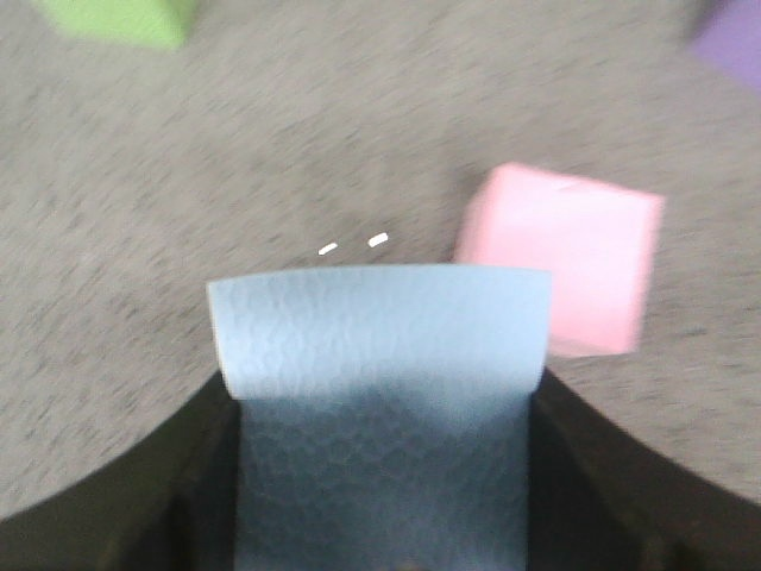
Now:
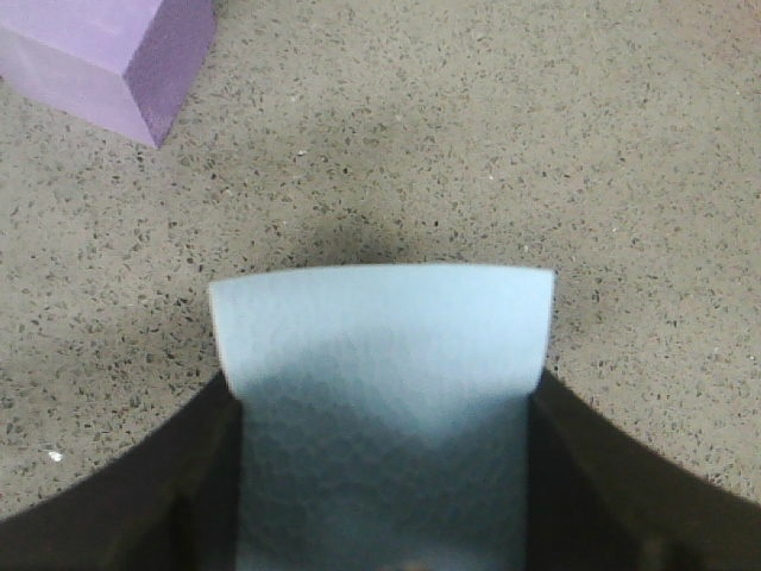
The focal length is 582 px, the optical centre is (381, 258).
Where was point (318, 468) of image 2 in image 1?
moved
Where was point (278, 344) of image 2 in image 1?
moved
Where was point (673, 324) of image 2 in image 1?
out of view
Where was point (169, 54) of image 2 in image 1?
out of view
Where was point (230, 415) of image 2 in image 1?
on the gripper
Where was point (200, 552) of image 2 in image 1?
on the gripper
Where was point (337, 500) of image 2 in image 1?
moved
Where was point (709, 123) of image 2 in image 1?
out of view
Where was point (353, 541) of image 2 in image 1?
moved
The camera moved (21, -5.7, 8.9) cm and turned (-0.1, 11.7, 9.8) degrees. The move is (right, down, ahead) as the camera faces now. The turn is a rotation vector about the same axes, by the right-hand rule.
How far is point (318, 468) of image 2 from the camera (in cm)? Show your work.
In image 1: it moved, so can't triangulate
Estimated depth: about 9.6 cm
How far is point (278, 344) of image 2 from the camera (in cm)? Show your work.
In image 1: it moved, so can't triangulate
Estimated depth: about 9.7 cm
